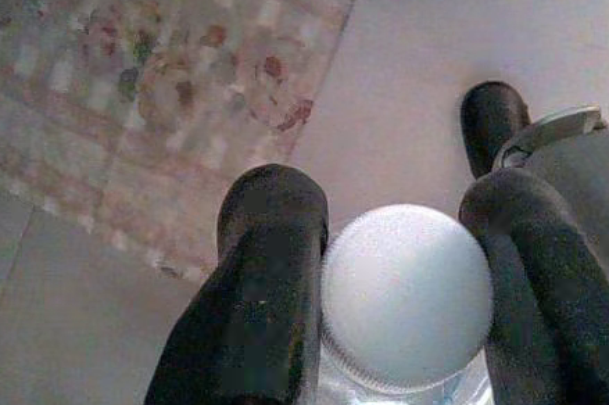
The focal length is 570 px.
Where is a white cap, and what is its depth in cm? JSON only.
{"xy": [405, 282], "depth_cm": 8.3}
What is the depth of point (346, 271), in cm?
8.3
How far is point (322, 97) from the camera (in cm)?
62.8
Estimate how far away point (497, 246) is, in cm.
8.5
